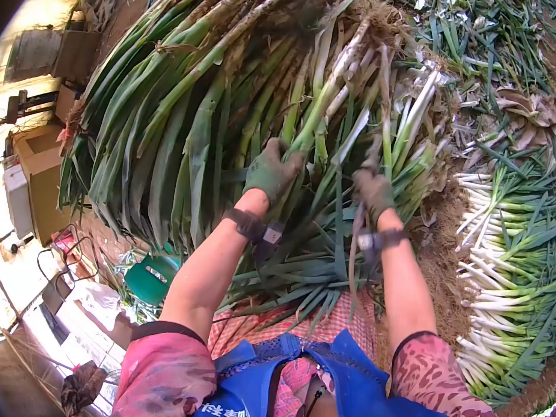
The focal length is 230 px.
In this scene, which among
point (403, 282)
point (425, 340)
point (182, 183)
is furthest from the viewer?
point (182, 183)

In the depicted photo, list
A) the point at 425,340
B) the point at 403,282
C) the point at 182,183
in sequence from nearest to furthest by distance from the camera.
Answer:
the point at 425,340, the point at 403,282, the point at 182,183

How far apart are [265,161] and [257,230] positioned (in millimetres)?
116

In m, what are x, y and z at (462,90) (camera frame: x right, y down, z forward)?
(0.825, -0.566, 0.702)

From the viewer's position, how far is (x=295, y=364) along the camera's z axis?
0.187m

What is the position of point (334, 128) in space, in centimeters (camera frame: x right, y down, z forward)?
(13.2, -19.5, 52.2)

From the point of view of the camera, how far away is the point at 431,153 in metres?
0.601

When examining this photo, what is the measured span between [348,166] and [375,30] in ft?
1.226

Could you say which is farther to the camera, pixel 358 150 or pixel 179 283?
pixel 358 150

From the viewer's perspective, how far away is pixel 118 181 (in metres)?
0.419

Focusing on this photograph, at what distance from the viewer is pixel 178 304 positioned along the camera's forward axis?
273mm

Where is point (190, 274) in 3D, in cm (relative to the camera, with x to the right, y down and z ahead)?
(-12.2, 8.9, 29.4)

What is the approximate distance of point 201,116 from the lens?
381 millimetres

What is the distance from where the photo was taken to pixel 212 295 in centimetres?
31.1

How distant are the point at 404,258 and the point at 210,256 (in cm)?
32.4

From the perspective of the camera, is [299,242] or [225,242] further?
[299,242]

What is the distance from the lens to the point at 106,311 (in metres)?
1.571

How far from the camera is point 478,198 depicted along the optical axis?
2.621ft

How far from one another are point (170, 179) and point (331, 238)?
1.285 ft

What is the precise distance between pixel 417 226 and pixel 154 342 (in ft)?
3.905

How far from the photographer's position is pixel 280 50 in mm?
435

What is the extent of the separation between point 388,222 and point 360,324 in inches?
12.52
